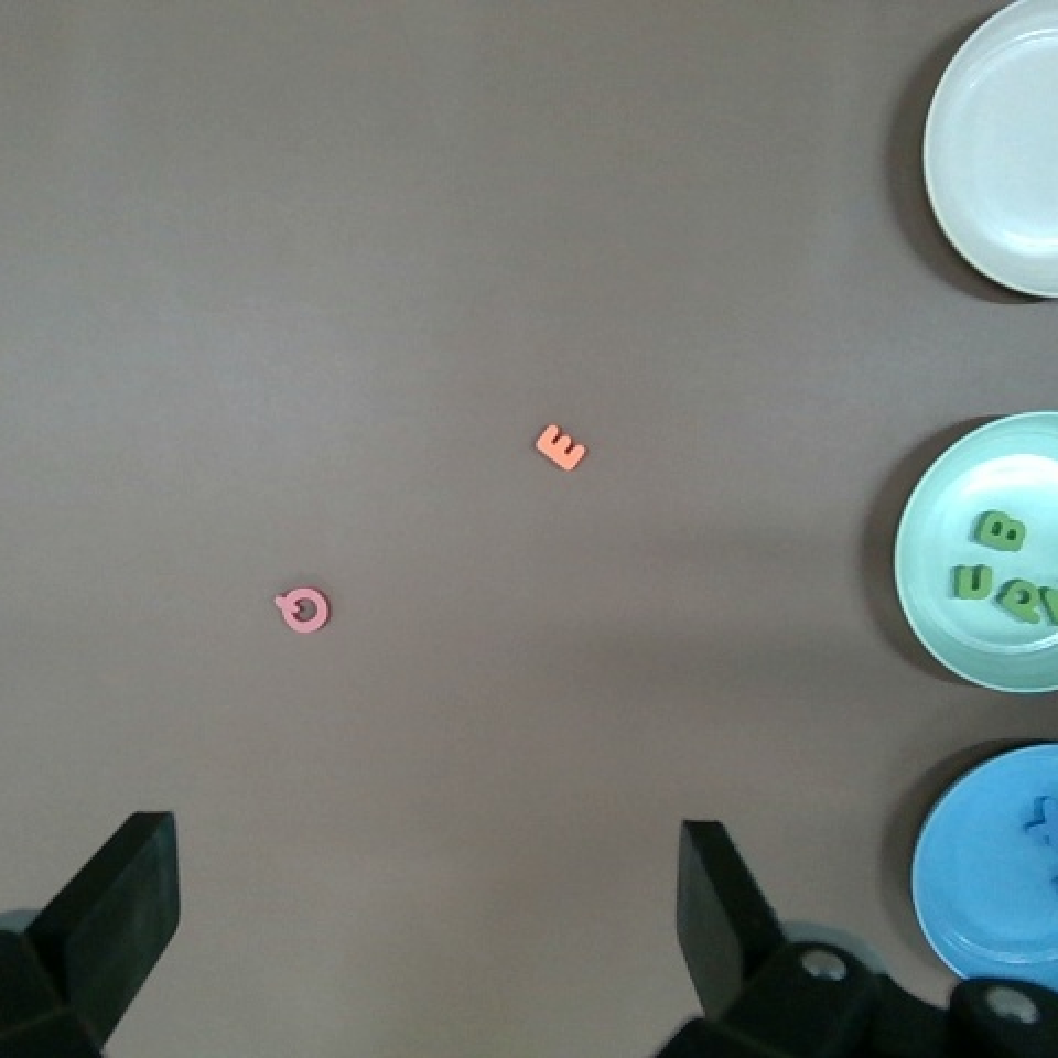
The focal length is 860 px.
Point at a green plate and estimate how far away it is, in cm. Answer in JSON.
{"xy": [1037, 534], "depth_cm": 60.8}
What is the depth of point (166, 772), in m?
0.636
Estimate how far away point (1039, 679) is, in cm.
60.7
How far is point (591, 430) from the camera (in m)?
0.607
